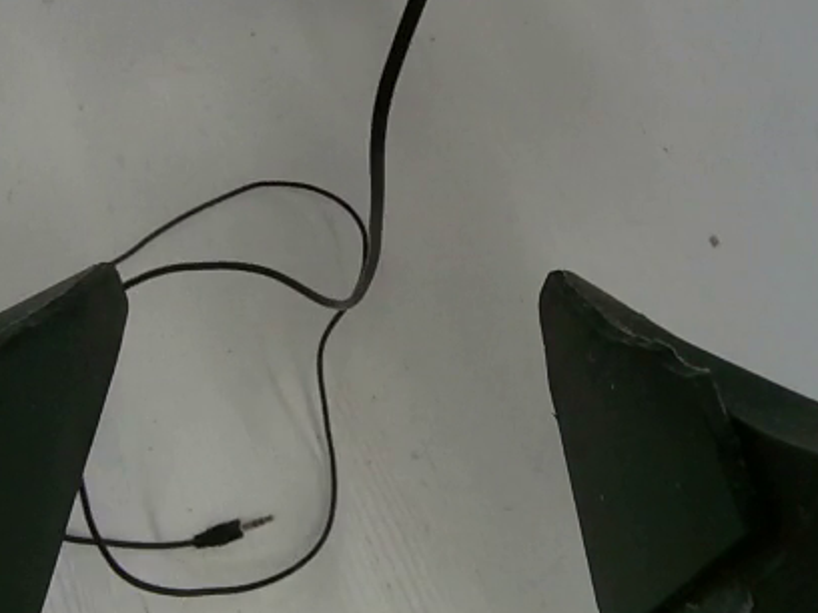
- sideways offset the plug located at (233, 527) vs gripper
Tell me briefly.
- Maybe 49 mm left.
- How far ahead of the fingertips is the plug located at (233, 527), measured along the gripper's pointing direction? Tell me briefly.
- Around 20 mm to go.
